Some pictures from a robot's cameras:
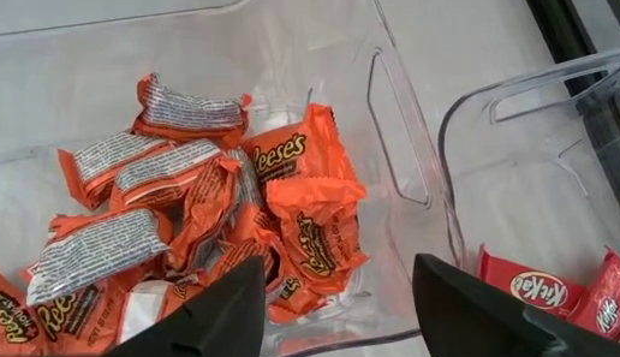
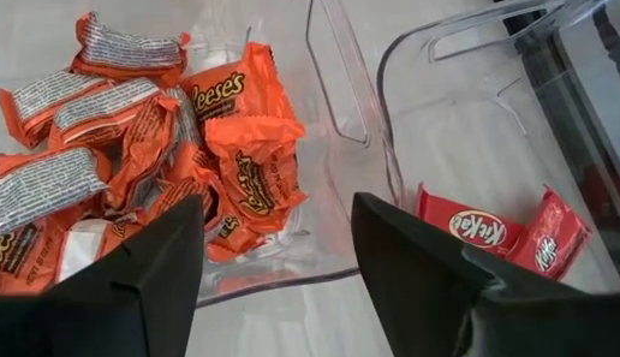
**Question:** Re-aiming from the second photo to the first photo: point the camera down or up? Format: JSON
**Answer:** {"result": "up"}

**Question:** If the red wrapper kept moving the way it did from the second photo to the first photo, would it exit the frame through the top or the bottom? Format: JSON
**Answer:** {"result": "the bottom"}

